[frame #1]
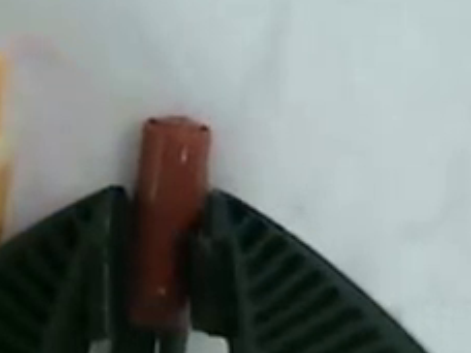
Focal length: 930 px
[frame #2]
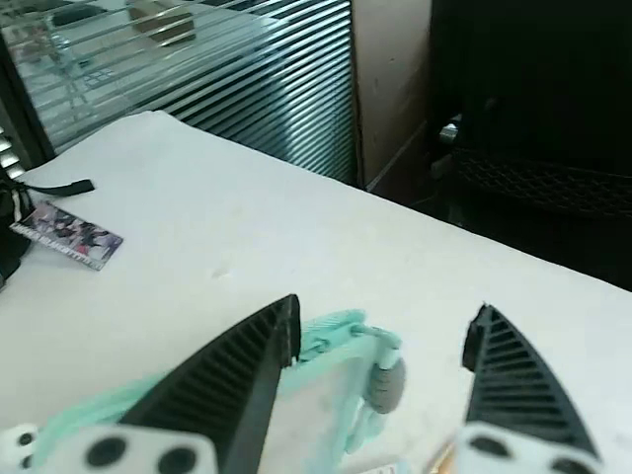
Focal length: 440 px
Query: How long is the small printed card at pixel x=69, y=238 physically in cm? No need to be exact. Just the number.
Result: 10
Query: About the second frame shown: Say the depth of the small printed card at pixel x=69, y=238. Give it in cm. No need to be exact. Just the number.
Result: 48
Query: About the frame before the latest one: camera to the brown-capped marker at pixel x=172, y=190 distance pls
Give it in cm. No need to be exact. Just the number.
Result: 13
